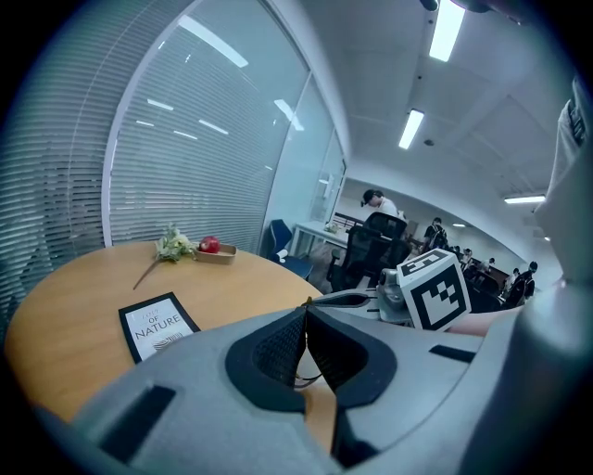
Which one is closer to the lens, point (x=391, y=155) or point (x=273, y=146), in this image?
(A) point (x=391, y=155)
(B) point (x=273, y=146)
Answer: (B)
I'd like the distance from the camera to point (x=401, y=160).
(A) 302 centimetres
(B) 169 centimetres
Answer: (A)
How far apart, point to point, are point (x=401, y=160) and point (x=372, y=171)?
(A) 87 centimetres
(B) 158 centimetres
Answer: (A)
